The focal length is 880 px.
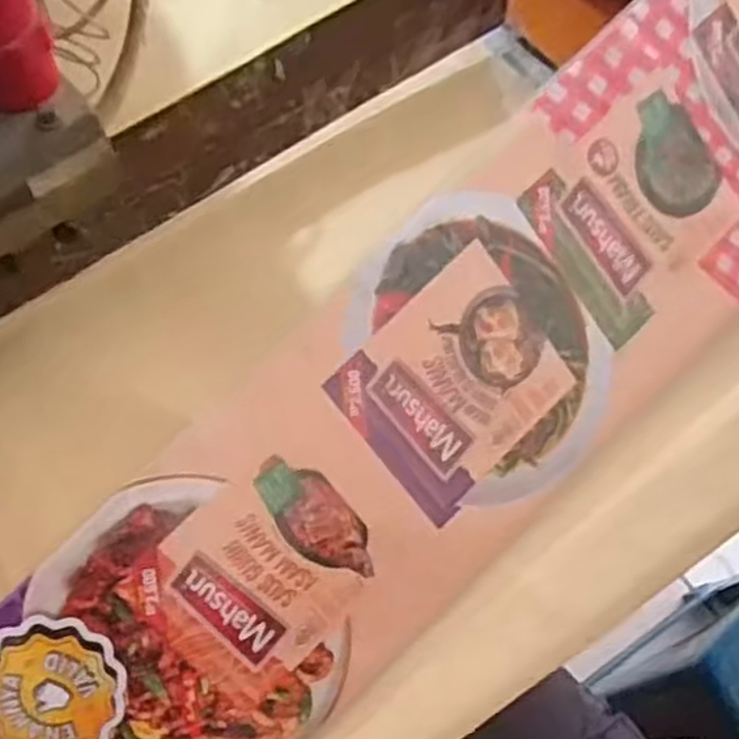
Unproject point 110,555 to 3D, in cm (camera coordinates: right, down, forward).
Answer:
(-9.4, 6.8, 30.7)

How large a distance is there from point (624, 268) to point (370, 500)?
0.486 ft

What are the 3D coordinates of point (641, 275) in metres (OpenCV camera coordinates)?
(0.115, -0.036, 0.399)

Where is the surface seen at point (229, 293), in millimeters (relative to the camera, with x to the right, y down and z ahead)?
(-69, -34, 440)

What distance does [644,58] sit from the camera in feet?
1.32

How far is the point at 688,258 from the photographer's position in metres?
0.41

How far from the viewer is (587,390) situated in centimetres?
38.8

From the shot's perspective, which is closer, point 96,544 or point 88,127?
point 96,544

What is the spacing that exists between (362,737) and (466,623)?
6.5cm

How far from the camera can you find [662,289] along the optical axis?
0.40 meters

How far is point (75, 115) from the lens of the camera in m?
0.36

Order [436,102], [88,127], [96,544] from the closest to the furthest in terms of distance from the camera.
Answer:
[96,544], [88,127], [436,102]

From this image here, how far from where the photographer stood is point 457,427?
36.4 centimetres

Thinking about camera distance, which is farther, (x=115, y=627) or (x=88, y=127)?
(x=88, y=127)

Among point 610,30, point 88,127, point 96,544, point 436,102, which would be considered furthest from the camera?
point 436,102

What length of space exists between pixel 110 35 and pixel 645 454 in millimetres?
292

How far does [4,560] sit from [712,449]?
0.33 m

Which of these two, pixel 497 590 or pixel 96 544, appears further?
pixel 497 590

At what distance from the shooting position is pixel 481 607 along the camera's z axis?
0.37 m

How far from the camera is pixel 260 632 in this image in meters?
0.33

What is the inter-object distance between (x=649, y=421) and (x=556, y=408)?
0.165 feet

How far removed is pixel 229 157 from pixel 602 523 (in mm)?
254

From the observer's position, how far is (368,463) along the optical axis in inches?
13.67
